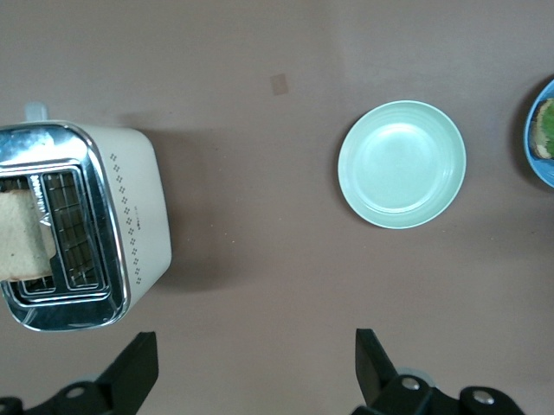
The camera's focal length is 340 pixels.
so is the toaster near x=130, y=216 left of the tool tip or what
yep
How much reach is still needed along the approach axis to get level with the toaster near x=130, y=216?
~0.257 meters
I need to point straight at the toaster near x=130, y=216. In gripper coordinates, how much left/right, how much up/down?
left 0.177 meters, up 0.033 meters
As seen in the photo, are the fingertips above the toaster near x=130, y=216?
nope
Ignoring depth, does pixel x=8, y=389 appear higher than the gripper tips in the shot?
nope
